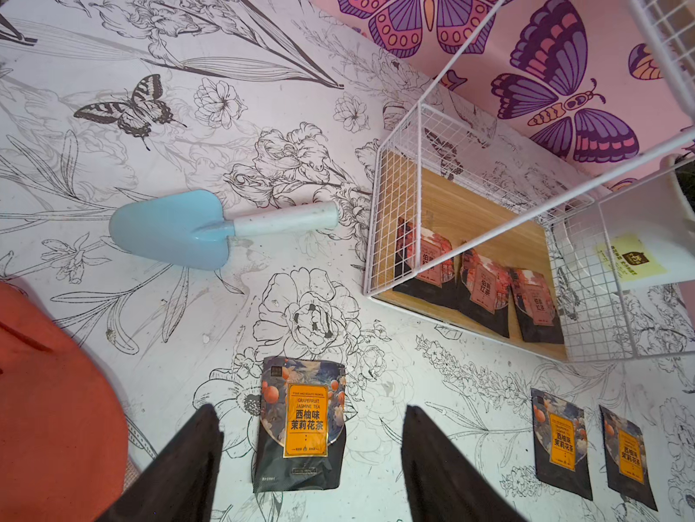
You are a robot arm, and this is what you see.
* **pixel (46,166) distance to camera (cm):** 20.9
* **range the orange-labelled tea bag at pixel (302,420) to the mat at pixel (226,316) (cm):** 10.2
* **nearest to cam (pixel (282,55)|the mat at pixel (226,316)):** mat at pixel (226,316)
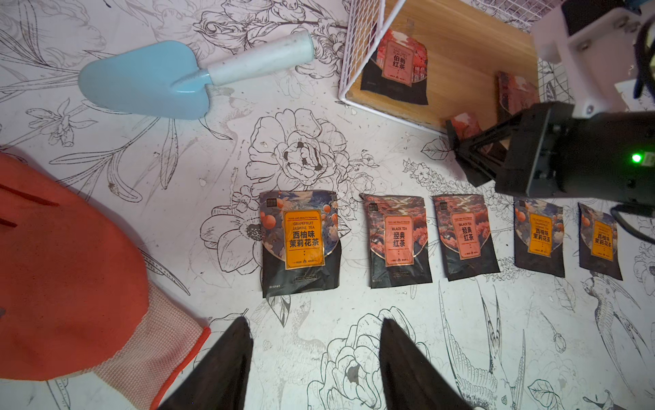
* **pixel (171,92) distance to camera (cm):** 20.6
* **range the blue plastic trowel at pixel (148,79) to the orange rubber glove at pixel (64,269) (cm):** 15.4
* **nearest to cam (the blue plastic trowel at pixel (148,79)|pixel (470,368)):** blue plastic trowel at pixel (148,79)
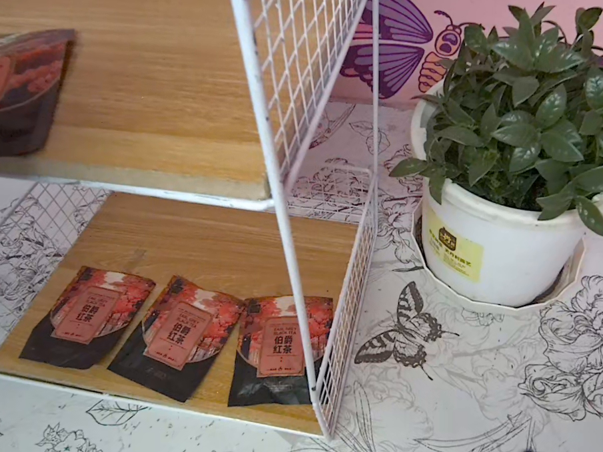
* **pixel (492,313) distance to camera (cm):** 38.5
* **range the potted plant at pixel (543,112) to pixel (441,248) (cm):** 15.2
* **nearest to cam (pixel (428,431)|the potted plant at pixel (543,112)):** potted plant at pixel (543,112)
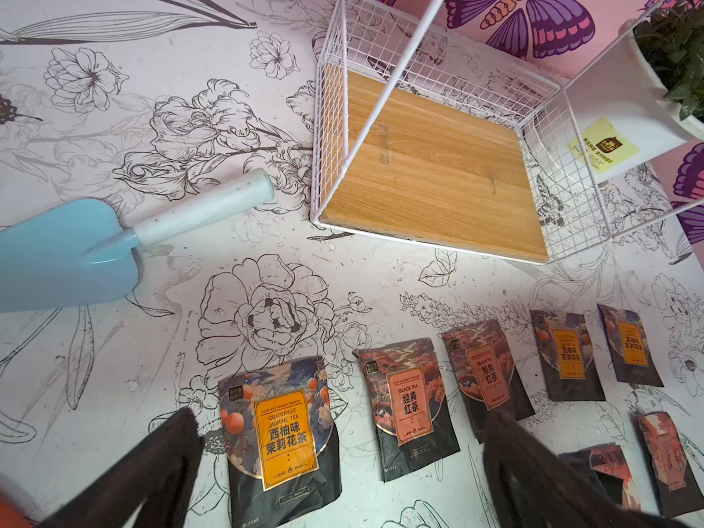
* **the pink-labelled sachet at pixel (409,406) distance to camera (cm):** 24.7
* **range the pink-labelled sachet at pixel (409,406) to the yellow label at pixel (604,144) (cm):** 38.2
* **nearest to cam (the blue trowel at pixel (40,255)|the yellow label at pixel (604,144)):** blue trowel
